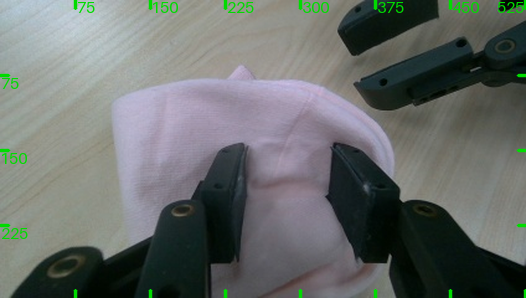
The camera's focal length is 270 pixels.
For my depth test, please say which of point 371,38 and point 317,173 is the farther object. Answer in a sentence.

I think point 371,38.

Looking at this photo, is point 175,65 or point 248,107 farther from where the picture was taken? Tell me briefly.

Farther: point 175,65

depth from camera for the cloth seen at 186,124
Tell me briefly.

Roughly 89 millimetres.

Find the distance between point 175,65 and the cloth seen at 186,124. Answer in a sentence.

It's about 67 millimetres.

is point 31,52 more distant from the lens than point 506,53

Yes.

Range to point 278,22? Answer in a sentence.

That's 156 millimetres.

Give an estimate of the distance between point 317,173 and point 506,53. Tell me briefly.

Approximately 74 millimetres.

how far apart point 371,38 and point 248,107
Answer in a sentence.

My estimate is 80 millimetres.

